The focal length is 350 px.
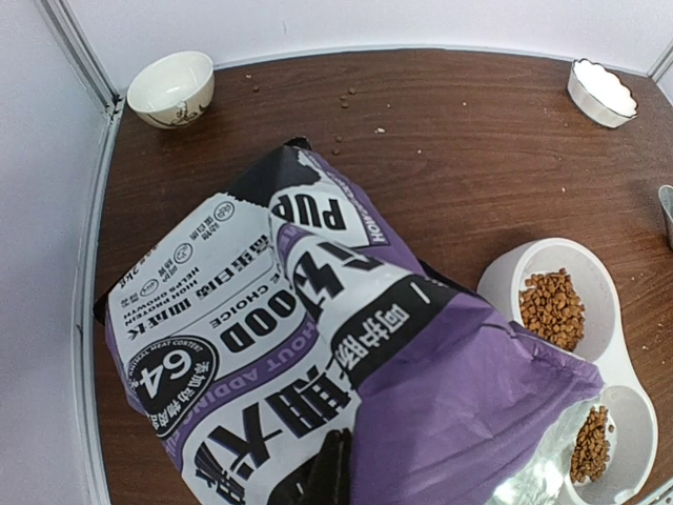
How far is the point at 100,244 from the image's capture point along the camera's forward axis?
350 millimetres

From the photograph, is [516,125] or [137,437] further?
[516,125]

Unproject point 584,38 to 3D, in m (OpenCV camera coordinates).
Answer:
(0.470, -0.444, 0.492)

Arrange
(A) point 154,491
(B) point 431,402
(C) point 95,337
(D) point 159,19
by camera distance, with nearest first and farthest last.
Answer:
(B) point 431,402
(A) point 154,491
(C) point 95,337
(D) point 159,19

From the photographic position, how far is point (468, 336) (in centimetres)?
8.3

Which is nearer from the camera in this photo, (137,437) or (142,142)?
(137,437)

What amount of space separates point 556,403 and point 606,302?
30.4cm

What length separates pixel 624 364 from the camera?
26.5 centimetres

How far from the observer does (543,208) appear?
1.261 ft

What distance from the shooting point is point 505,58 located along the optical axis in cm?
49.7

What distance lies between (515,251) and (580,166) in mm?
228

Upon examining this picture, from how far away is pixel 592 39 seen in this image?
1.617 ft

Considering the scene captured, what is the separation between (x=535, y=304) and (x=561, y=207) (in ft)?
0.492

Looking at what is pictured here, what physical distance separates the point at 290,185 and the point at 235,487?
0.495 ft

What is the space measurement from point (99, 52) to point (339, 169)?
42.9cm

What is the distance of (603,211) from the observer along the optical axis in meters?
0.389

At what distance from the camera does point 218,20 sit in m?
0.408

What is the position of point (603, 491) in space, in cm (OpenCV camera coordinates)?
(26.3, 23.4, 24.4)

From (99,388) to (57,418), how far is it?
0.070 meters

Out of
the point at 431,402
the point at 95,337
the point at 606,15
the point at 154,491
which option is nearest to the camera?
the point at 431,402

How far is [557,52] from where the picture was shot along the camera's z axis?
0.526 metres

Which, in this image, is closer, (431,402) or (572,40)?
(431,402)

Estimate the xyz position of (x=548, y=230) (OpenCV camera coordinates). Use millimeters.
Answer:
(241, -38, 374)
